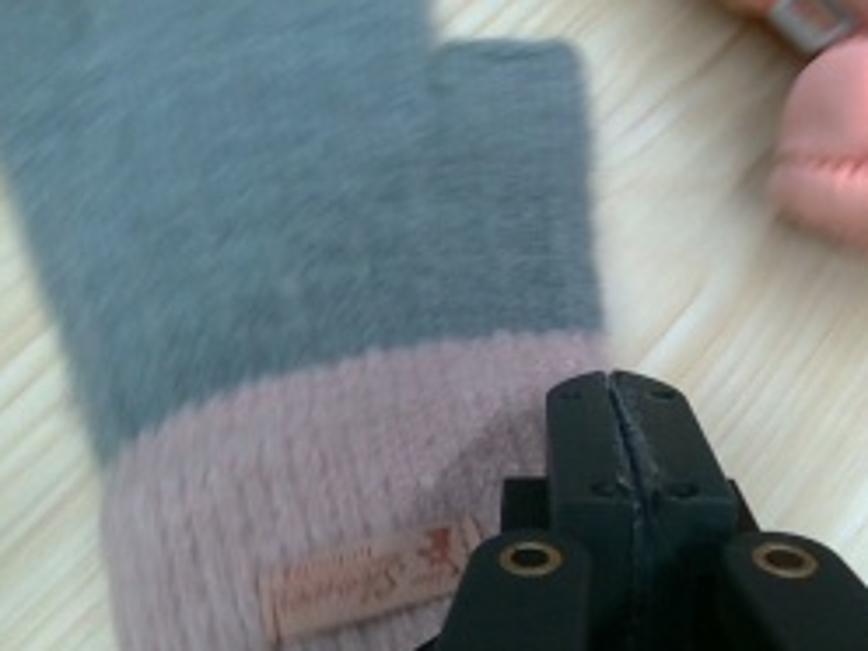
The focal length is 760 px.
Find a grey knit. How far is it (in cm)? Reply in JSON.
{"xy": [302, 183], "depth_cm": 14.5}
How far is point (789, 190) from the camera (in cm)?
12.5
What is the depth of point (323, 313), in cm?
13.6
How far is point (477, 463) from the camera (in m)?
0.109
